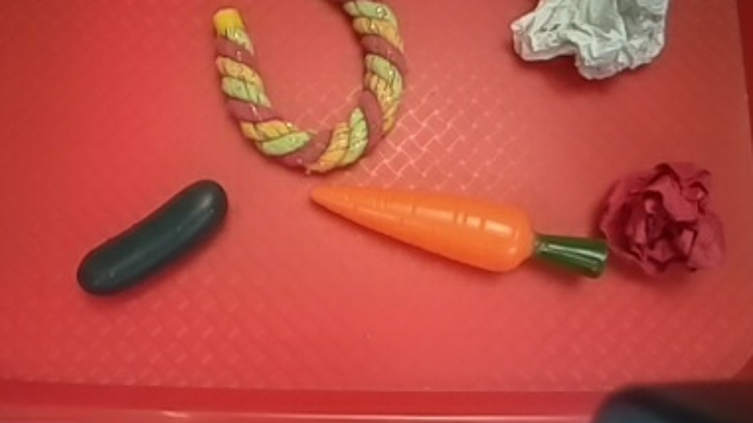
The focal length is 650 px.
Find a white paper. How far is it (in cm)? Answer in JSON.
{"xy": [597, 8], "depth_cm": 28.0}
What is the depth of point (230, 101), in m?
0.278
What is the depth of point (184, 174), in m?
0.282
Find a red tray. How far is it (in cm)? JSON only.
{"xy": [2, 329], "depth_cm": 27.4}
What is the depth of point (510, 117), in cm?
28.9
